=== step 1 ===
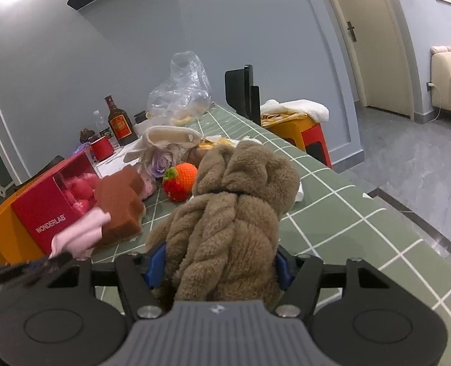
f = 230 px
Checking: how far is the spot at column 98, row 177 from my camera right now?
13.9 in

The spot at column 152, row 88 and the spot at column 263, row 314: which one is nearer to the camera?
the spot at column 263, row 314

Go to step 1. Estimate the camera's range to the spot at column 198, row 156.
14.3 in

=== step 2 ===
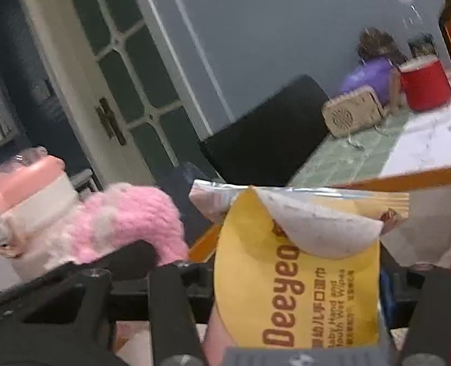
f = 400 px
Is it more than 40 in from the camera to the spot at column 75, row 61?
yes

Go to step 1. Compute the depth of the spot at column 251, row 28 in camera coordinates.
42.4 in

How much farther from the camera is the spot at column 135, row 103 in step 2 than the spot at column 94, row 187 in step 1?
58.6 in

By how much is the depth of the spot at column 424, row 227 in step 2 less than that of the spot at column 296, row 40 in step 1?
33.7 in

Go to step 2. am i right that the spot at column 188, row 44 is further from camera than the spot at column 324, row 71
yes

